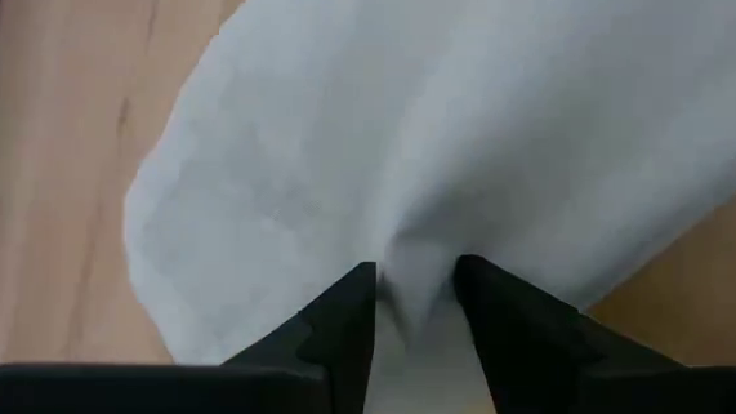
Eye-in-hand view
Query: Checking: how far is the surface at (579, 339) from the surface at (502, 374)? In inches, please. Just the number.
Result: 1.0
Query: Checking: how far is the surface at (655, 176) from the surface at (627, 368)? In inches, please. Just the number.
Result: 1.7
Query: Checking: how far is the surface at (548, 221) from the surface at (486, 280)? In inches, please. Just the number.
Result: 0.8
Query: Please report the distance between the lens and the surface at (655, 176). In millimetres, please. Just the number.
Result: 79
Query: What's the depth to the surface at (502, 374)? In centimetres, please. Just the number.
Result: 8.4
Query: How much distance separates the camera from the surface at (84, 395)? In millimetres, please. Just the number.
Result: 35
